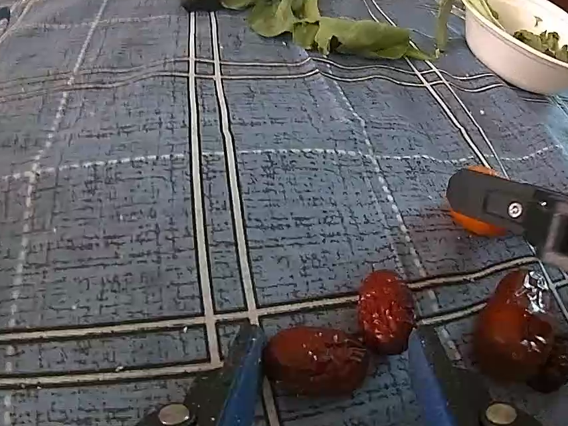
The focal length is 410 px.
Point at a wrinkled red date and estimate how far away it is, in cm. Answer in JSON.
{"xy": [315, 363], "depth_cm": 11.5}
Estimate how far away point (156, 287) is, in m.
0.13
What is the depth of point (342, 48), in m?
0.24
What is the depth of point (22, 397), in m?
0.09
